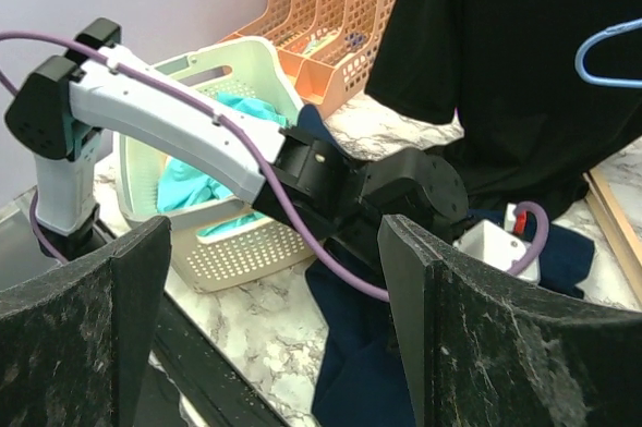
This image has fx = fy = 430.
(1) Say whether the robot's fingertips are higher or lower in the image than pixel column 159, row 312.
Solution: Higher.
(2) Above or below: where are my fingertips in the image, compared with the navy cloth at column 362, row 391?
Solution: Above.
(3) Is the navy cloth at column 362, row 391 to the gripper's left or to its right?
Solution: Right.
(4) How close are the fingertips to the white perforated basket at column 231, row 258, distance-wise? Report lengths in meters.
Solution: 0.430m.
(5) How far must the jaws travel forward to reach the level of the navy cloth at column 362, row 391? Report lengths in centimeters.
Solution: 2.3cm.
